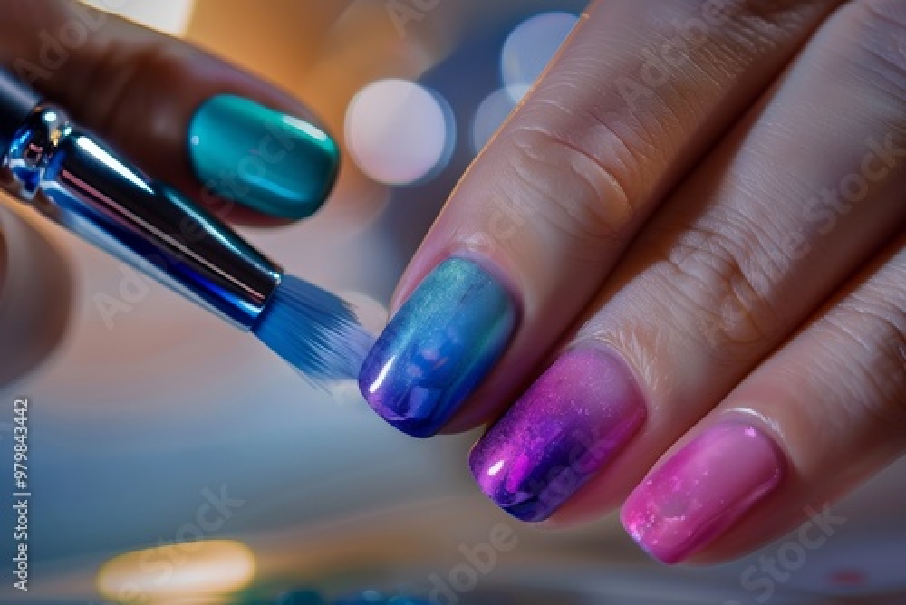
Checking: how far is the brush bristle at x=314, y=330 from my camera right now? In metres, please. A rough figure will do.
About 0.14 metres.
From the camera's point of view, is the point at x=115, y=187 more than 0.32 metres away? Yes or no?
No.
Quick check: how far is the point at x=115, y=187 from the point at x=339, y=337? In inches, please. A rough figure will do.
About 1 inch.
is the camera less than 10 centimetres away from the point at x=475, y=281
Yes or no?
No.
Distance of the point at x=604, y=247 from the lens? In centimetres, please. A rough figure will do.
About 13 centimetres.
